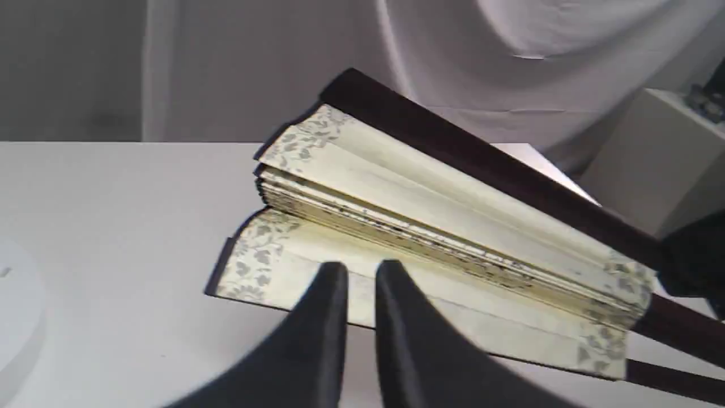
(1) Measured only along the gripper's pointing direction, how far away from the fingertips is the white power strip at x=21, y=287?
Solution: Roughly 5.7 in ahead of the tips.
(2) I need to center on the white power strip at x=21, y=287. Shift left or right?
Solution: Left, I think.
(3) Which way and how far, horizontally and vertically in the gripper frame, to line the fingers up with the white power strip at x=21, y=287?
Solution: Move 7.4 in left and 3.5 in down.
